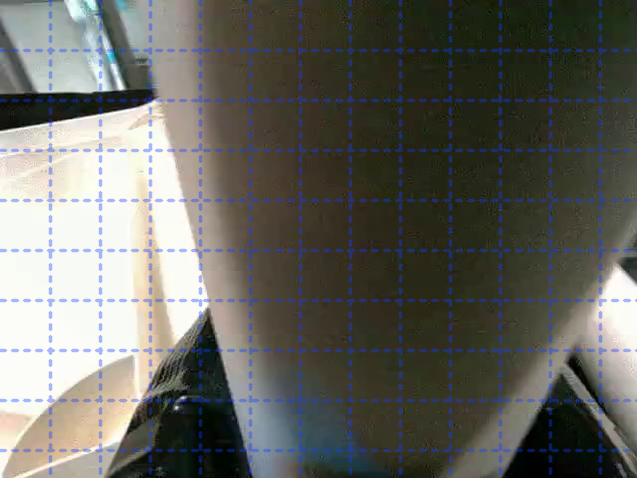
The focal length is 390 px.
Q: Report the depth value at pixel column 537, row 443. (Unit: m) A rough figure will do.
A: 0.06
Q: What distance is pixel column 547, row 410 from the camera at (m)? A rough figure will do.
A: 0.06
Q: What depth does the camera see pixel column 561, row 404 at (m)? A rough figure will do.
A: 0.06
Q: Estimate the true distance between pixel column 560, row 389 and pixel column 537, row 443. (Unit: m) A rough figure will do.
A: 0.01
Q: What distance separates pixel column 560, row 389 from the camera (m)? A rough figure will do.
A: 0.06
